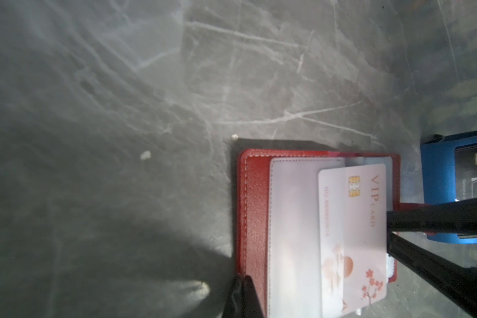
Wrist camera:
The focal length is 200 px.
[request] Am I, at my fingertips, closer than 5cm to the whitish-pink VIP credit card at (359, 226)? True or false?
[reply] False.
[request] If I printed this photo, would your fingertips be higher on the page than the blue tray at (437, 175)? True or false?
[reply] False.
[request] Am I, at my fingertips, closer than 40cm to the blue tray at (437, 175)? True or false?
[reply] True.
